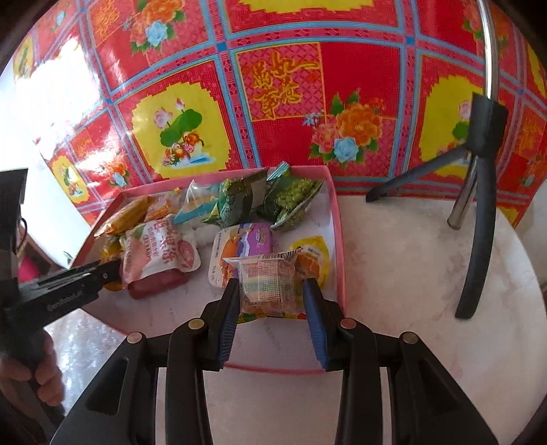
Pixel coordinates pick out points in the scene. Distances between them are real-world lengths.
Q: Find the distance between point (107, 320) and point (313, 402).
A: roughly 195 millimeters
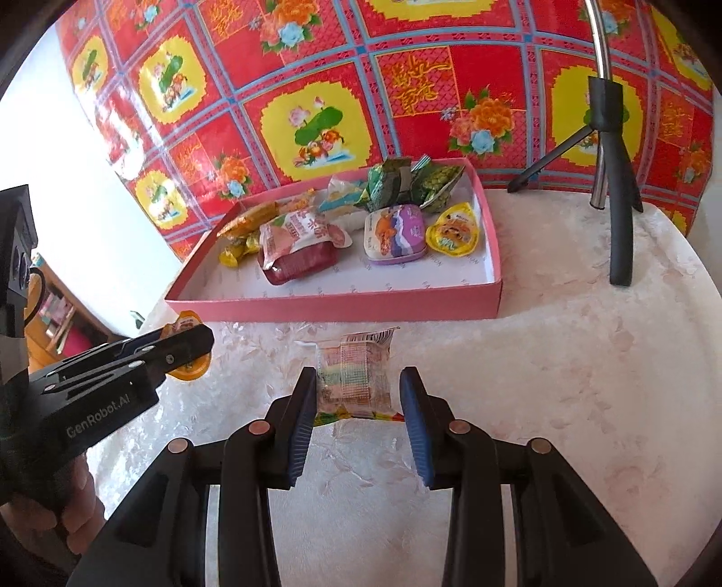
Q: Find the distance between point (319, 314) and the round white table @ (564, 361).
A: roughly 154 millimeters
